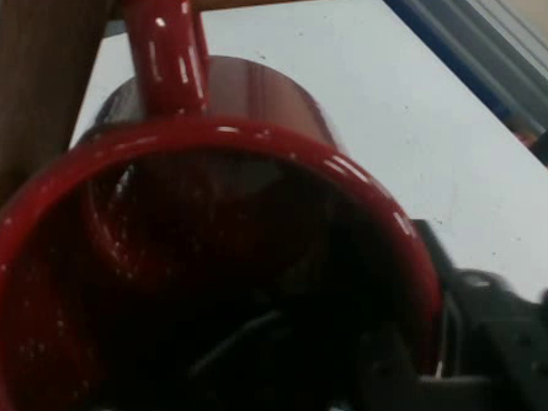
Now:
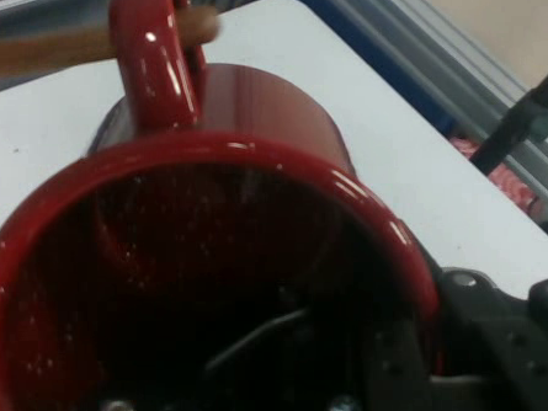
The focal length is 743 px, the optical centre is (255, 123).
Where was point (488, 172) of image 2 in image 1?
[545, 167]
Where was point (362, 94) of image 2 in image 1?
[419, 78]
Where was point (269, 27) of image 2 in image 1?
[324, 4]
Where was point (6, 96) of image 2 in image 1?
hidden
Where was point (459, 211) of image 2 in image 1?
[517, 205]
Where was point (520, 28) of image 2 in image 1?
out of view
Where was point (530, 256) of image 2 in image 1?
out of view
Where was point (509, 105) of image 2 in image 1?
out of view
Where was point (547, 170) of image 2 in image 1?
out of view
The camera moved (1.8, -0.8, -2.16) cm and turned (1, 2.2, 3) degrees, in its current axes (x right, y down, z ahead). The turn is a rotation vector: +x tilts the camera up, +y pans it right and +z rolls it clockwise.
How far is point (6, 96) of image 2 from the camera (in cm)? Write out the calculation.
Same point in image 1: hidden, so can't triangulate
Depth ≈ 52.4 cm
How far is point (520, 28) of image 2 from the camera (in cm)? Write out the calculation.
Same point in image 1: out of view, so can't triangulate
Depth ≈ 85.0 cm
